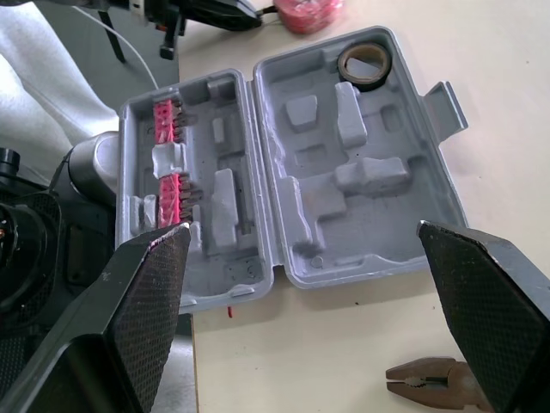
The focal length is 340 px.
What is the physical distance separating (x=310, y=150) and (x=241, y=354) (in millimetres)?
160

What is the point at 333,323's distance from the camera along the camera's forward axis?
0.22 meters

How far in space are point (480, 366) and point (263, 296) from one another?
180 mm

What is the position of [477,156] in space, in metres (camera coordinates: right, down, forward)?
(0.144, -0.037, 0.239)

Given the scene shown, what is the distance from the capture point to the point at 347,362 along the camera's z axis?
213mm

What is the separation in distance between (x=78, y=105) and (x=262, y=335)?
0.71 meters

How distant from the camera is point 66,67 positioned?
0.66 m

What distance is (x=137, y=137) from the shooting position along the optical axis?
0.31m

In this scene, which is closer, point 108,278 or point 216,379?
point 108,278

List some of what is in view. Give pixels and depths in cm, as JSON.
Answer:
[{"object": "pliers", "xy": [435, 382], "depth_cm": 19.3}]

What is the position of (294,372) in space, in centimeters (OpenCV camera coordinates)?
(1.1, 10.8, 21.9)

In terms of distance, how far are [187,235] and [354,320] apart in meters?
0.16

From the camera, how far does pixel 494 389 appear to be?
6.9 centimetres

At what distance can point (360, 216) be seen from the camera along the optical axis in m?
0.24

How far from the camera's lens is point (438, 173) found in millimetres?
226

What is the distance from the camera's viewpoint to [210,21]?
1.076 ft

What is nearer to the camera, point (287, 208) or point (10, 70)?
point (287, 208)

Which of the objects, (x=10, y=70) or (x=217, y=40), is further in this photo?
(x=10, y=70)
